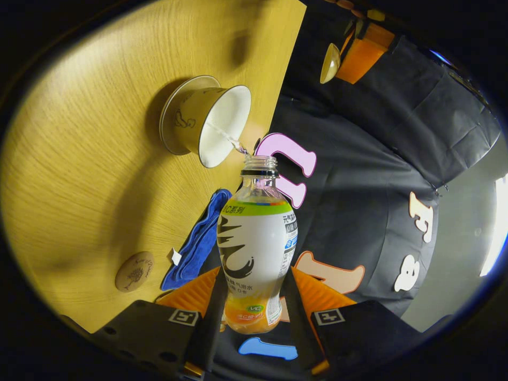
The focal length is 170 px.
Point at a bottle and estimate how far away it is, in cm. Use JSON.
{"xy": [258, 222], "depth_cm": 11.3}
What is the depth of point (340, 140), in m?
0.80
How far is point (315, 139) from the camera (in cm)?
80.3
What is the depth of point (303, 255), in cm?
57.6
